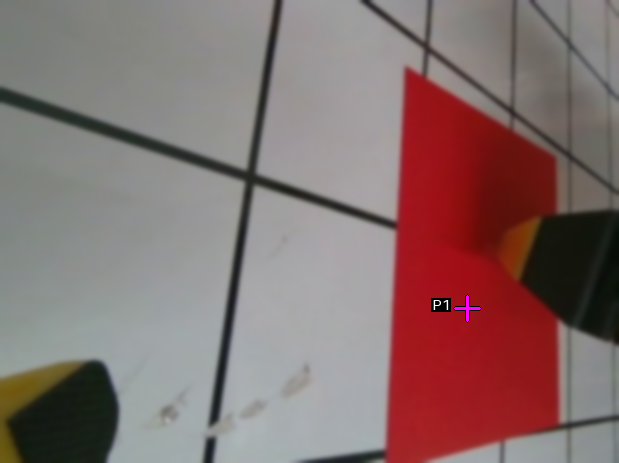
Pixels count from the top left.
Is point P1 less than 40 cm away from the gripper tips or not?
yes
